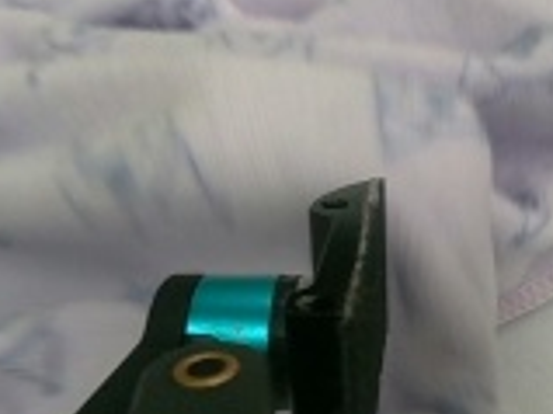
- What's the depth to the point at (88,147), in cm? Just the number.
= 15.3
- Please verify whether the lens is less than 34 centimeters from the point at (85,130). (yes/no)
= yes
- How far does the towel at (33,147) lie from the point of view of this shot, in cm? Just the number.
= 16.4
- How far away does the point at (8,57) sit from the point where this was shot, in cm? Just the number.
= 18.1
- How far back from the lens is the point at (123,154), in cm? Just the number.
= 14.7
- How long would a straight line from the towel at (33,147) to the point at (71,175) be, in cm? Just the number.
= 1.8
